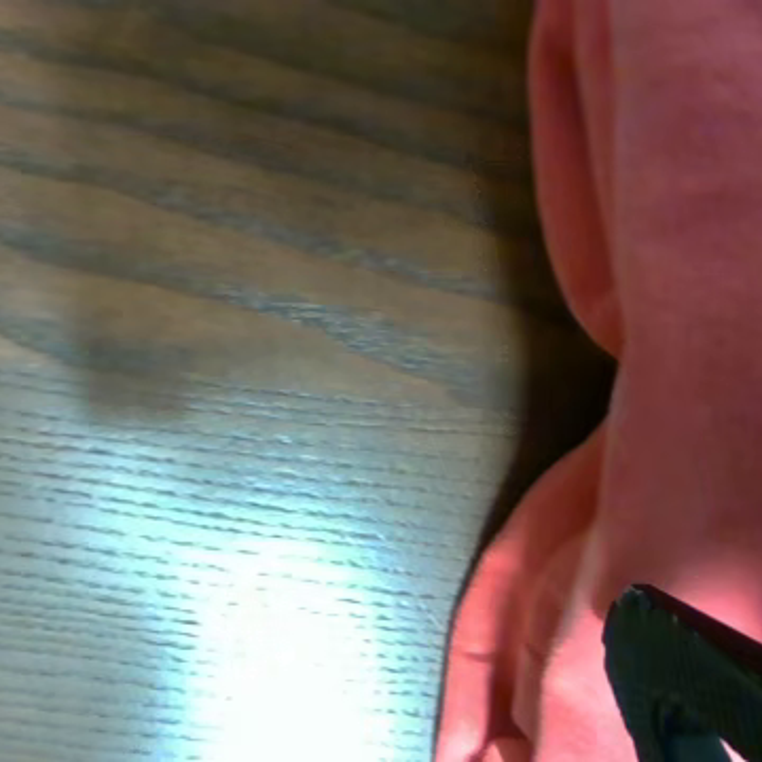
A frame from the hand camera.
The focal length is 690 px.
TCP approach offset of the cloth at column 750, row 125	67 millimeters
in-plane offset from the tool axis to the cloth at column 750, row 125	Right: 87 millimeters and up: 59 millimeters
